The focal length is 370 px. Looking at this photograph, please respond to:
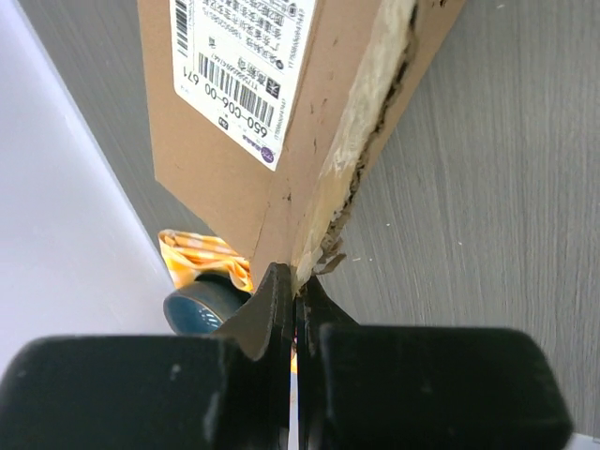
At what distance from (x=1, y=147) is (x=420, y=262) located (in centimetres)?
53.8

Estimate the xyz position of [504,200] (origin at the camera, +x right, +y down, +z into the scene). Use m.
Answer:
(0.180, -0.024, 0.322)

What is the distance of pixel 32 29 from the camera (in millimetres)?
474

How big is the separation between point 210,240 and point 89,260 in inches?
7.78

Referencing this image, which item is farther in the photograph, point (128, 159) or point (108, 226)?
point (108, 226)

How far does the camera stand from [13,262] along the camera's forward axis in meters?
0.479

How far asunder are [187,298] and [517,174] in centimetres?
42.4

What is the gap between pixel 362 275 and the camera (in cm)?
44.8

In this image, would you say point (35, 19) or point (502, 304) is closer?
point (502, 304)

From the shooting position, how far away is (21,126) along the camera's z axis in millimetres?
486

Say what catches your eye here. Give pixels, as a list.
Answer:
- express box [206,178]

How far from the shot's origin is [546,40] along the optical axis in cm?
25.1

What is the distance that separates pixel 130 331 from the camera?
0.624 meters

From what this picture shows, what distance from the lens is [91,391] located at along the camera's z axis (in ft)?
0.101

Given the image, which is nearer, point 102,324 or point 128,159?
point 128,159

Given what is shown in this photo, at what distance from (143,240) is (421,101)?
513 millimetres

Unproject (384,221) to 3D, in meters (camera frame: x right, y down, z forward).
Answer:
(0.089, -0.006, 0.392)

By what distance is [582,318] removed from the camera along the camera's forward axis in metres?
0.349
